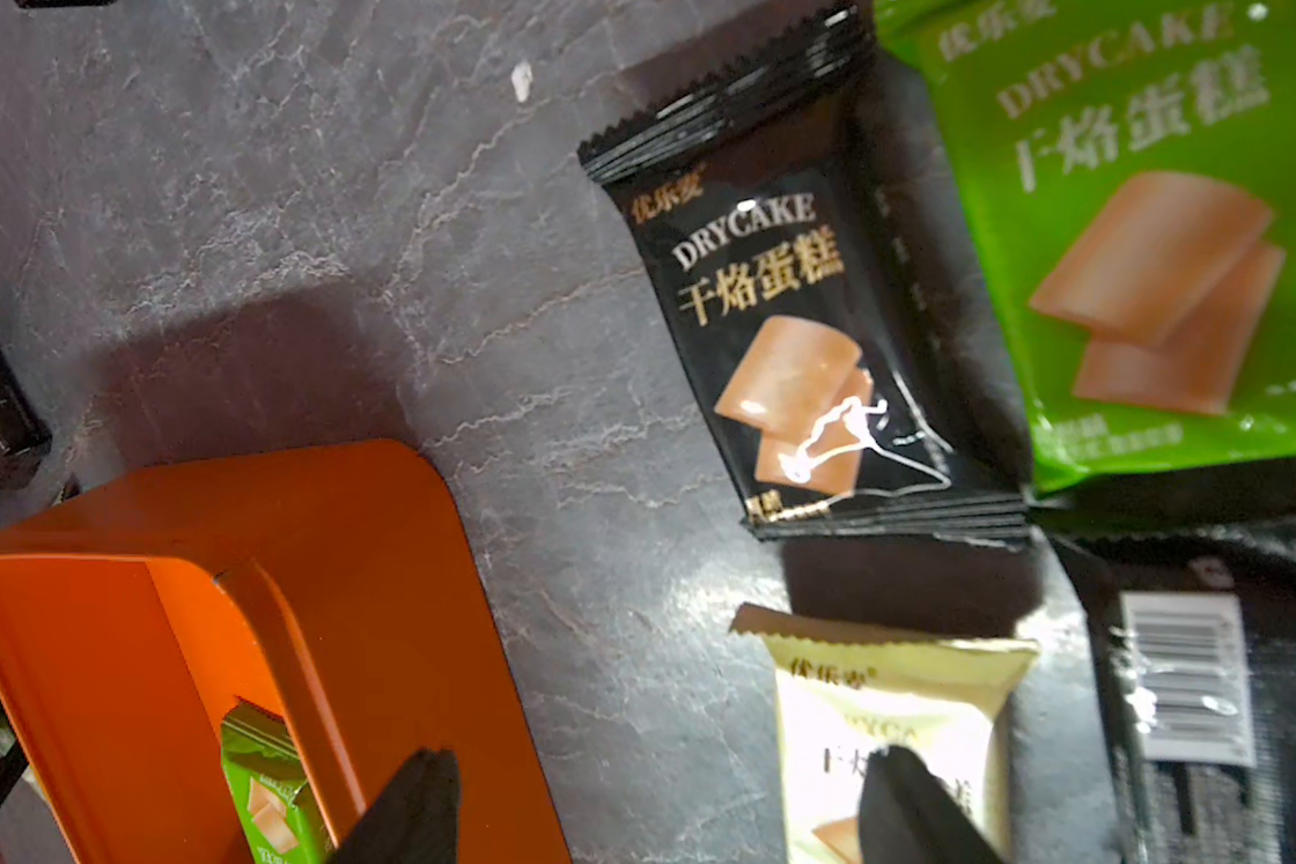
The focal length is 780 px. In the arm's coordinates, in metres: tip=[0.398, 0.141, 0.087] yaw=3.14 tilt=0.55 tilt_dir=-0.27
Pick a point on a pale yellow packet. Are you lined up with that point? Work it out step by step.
Pale yellow packet: pixel (875, 686)
Spot straight below the gripper: (826, 548)
Offset right in the picture ≈ 0.012 m
Offset up in the picture ≈ -0.023 m
Picture right, in the arm's axes = (cos(yaw), sin(yaw)) = (cos(3.14), sin(3.14)) = (-1.000, 0.002)
Picture up, in the arm's axes = (-sin(yaw), cos(yaw)) = (-0.002, -1.000)
Move = offset right × picture right + offset up × picture up = 0.012 × (-1.000, 0.002) + (-0.023) × (-0.002, -1.000) = (-0.012, 0.023) m
Goal = tip + move = (0.398, 0.141) + (-0.012, 0.023) = (0.386, 0.164) m
Length of the move = √((-0.012)² + 0.023²) = 0.026 m
Lined up (within 0.02 m)? 0.026 ≥ 0.02, so no
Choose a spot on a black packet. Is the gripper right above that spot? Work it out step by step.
Black packet: pixel (736, 181)
Spot straight below the gripper: (826, 548)
Offset right in the picture ≈ -0.018 m
Offset up in the picture ≈ 0.063 m
Picture right, in the arm's axes = (cos(yaw), sin(yaw)) = (cos(3.14), sin(3.14)) = (-1.000, 0.002)
Picture up, in the arm's axes = (-sin(yaw), cos(yaw)) = (-0.002, -1.000)
Move = offset right × picture right + offset up × picture up = -0.018 × (-1.000, 0.002) + 0.063 × (-0.002, -1.000) = (0.018, -0.063) m
Goal = tip + move = (0.398, 0.141) + (0.018, -0.063) = (0.416, 0.078) m
Length of the move = √(0.018² + (-0.063)²) = 0.066 m
Lined up (within 0.02 m)? 0.066 ≥ 0.02, so no
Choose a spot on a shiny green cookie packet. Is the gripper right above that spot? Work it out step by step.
Shiny green cookie packet: pixel (1106, 31)
Spot straight below the gripper: (826, 548)
Offset right in the picture ≈ 0.033 m
Offset up in the picture ≈ 0.083 m
Picture right, in the arm's axes = (cos(yaw), sin(yaw)) = (cos(3.14), sin(3.14)) = (-1.000, 0.002)
Picture up, in the arm's axes = (-sin(yaw), cos(yaw)) = (-0.002, -1.000)
Move = offset right × picture right + offset up × picture up = 0.033 × (-1.000, 0.002) + 0.083 × (-0.002, -1.000) = (-0.033, -0.083) m
Goal = tip + move = (0.398, 0.141) + (-0.033, -0.083) = (0.365, 0.058) m
Length of the move = √((-0.033)² + (-0.083)²) = 0.089 m
Lined up (within 0.02 m)? 0.089 ≥ 0.02, so no
